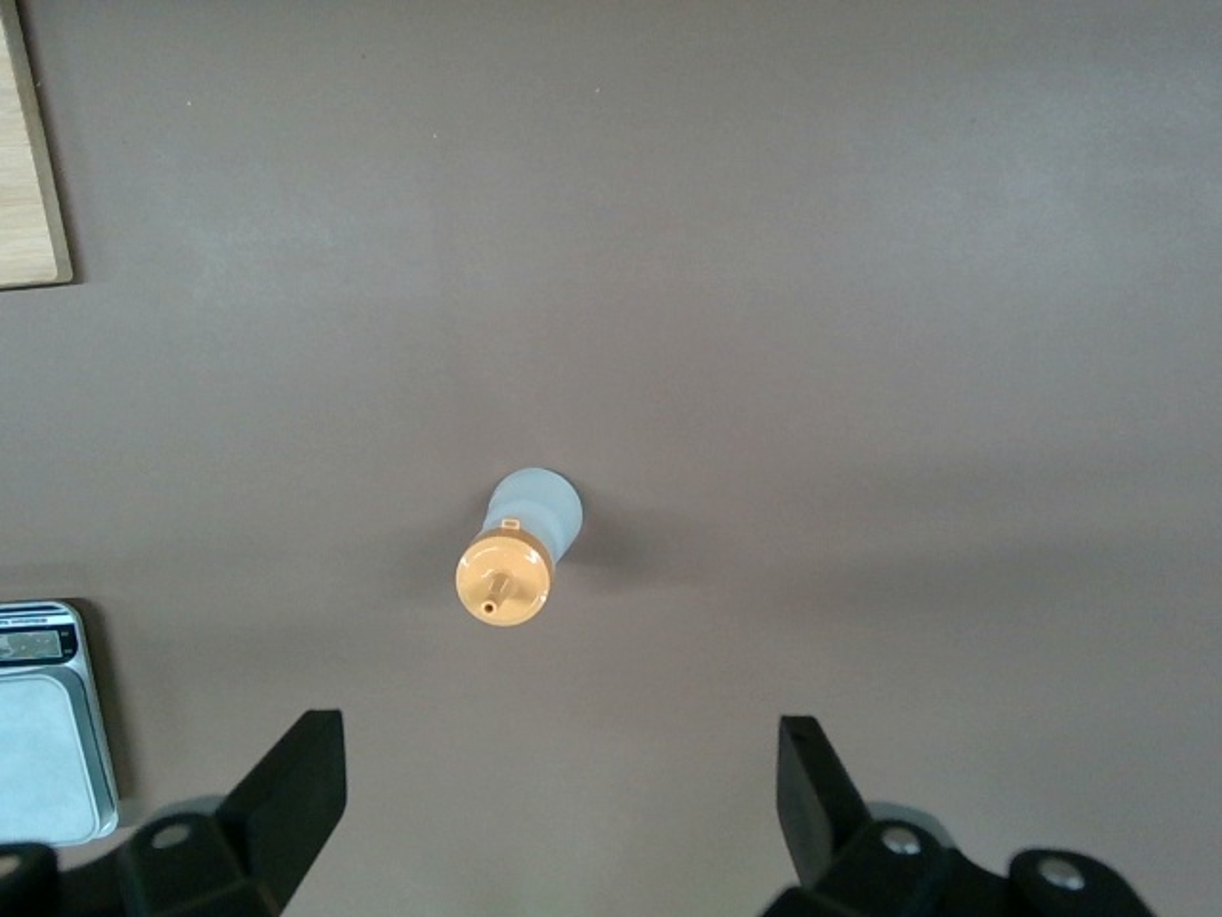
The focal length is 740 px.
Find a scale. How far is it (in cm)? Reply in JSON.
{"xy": [58, 774], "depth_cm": 57.6}
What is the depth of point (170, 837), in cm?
10.4
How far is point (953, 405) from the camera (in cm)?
54.8
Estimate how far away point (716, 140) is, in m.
0.519
